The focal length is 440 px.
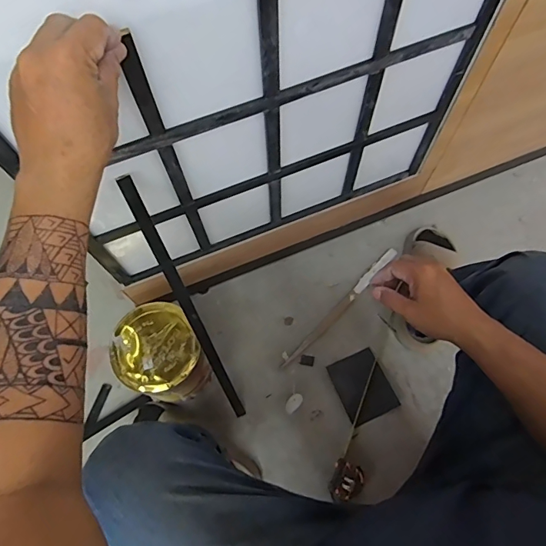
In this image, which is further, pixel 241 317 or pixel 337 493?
pixel 241 317

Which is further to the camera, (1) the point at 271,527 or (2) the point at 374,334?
(2) the point at 374,334

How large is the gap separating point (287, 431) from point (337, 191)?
50.4cm

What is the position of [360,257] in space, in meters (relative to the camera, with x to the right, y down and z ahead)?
(0.209, -0.038, 1.063)

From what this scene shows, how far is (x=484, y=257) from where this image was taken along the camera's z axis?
1040 mm

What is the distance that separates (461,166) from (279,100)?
0.688 metres

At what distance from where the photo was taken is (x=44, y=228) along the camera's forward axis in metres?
0.322

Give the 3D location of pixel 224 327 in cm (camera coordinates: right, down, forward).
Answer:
(-10.9, 12.4, 100.3)

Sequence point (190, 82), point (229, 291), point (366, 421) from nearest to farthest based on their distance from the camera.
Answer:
point (190, 82), point (366, 421), point (229, 291)

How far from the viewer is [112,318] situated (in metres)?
1.022

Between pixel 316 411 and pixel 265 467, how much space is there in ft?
0.502

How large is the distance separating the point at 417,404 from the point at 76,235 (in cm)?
81.6

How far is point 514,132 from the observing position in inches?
41.59

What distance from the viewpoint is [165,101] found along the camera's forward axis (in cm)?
49.1

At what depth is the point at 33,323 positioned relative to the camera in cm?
30.4

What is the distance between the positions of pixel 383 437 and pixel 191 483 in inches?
22.30

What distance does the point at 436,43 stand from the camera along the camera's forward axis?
583mm

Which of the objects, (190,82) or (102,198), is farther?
(102,198)

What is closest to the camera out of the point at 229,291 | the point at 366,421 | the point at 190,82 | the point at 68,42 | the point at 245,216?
the point at 68,42

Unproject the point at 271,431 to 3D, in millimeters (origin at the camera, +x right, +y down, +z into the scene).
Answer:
(-2, 330, 928)

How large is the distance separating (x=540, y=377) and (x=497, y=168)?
77.5cm

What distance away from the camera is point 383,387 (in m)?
0.958

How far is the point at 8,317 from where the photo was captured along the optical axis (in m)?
0.299
